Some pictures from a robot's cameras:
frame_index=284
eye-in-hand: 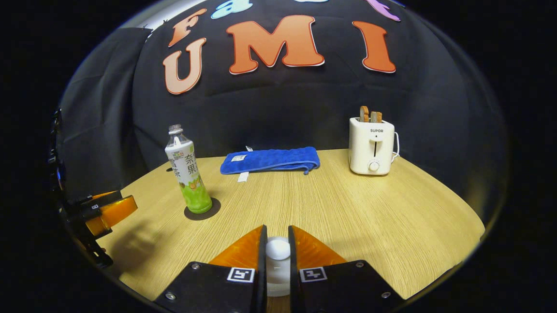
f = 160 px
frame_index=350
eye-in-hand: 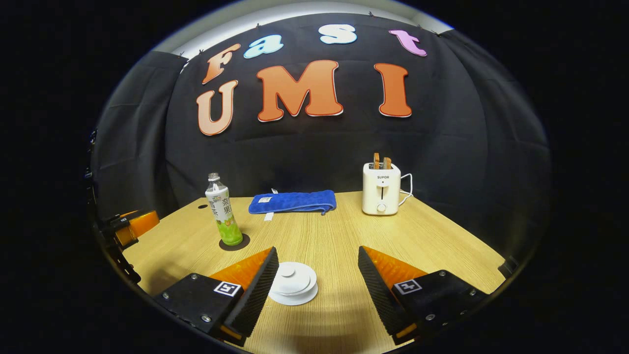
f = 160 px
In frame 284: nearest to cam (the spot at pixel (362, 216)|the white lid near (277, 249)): the white lid near (277, 249)
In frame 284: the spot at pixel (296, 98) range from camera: 0.593 metres
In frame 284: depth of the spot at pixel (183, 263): 0.152 metres
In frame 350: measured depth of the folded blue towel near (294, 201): 0.612 metres
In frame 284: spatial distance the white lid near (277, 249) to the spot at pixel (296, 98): 0.607 metres
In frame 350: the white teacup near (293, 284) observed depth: 0.177 metres
